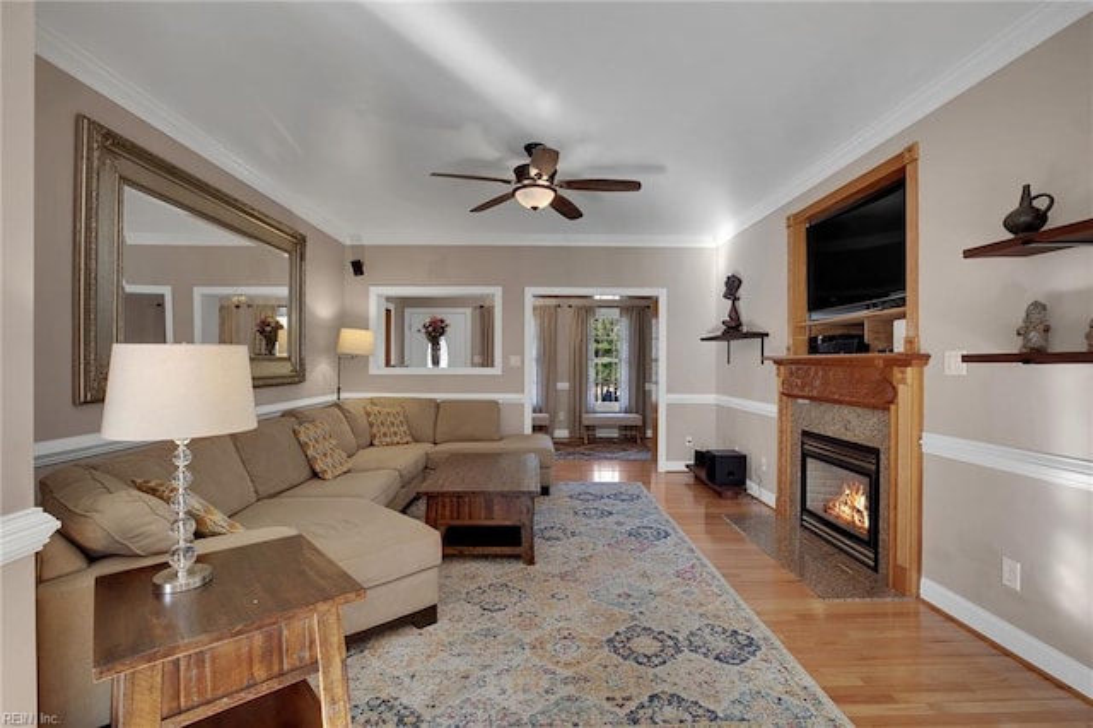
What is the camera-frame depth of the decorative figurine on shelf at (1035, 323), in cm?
190.6
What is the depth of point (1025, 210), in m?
1.892
